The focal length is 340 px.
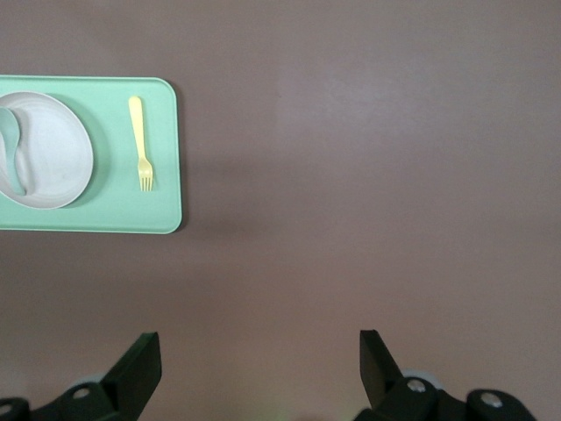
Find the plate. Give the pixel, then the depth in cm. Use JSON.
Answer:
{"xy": [55, 151], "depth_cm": 58.4}

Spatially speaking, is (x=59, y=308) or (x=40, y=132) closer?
(x=40, y=132)

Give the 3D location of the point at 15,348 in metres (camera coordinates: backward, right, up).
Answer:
(-0.686, -0.545, -0.279)

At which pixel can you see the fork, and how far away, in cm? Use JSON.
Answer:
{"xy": [140, 143], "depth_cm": 57.8}

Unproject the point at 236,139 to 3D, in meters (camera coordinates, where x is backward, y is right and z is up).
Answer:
(-0.575, -0.079, 0.122)

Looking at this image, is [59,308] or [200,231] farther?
[59,308]

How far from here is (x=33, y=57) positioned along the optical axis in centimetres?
55.5

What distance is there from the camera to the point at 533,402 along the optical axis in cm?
67.3

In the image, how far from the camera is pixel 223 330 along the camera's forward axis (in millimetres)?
659

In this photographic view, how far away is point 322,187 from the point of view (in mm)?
588

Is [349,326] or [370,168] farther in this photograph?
[349,326]

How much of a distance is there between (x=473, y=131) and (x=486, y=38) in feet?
0.464

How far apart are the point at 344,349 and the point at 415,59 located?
53.4 cm

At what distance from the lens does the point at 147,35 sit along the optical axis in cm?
54.1

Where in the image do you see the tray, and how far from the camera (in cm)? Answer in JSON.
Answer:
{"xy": [163, 206], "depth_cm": 60.3}

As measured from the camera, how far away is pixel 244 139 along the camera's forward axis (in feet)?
1.883

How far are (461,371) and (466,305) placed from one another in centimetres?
14.3

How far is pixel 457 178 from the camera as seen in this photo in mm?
576

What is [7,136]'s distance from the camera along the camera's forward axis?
568mm

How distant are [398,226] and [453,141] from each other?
0.553 ft
